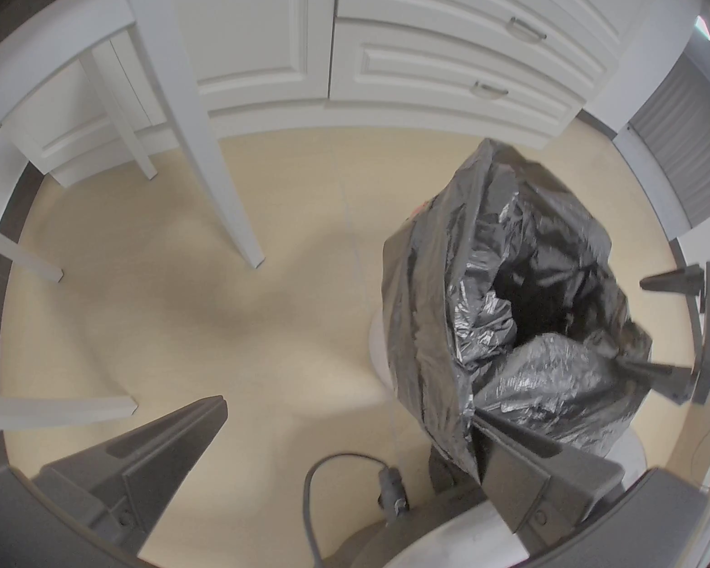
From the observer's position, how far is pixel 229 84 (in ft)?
1.109

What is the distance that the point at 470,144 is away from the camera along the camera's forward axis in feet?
1.932

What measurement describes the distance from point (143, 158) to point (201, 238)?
0.257 m

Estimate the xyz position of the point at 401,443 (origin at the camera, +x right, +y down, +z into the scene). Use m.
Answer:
(0.077, 0.243, 0.316)

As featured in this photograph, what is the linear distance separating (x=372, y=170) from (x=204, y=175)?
38.9 centimetres

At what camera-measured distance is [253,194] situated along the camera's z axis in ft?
1.379

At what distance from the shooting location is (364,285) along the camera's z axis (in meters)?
0.392

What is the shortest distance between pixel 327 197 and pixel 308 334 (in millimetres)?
263

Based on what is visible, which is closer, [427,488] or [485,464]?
[485,464]

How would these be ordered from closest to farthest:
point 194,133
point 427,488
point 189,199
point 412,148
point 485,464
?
point 485,464
point 194,133
point 427,488
point 189,199
point 412,148

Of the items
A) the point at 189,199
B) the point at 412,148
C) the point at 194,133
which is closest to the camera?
the point at 194,133

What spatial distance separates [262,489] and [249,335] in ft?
0.785

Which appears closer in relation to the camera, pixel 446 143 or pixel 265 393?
pixel 265 393

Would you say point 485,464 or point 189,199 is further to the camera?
point 189,199

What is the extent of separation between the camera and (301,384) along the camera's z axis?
0.323m

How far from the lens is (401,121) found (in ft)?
1.766

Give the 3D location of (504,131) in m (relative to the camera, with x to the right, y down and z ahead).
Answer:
(0.478, -0.471, 0.596)

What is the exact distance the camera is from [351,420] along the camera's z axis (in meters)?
0.317

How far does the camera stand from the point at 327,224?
421 millimetres

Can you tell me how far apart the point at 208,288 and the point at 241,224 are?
0.509ft

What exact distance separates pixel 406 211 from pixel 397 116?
0.937 feet

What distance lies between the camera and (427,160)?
0.527m

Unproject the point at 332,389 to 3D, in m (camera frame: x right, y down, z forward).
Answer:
(-0.031, 0.156, 0.328)
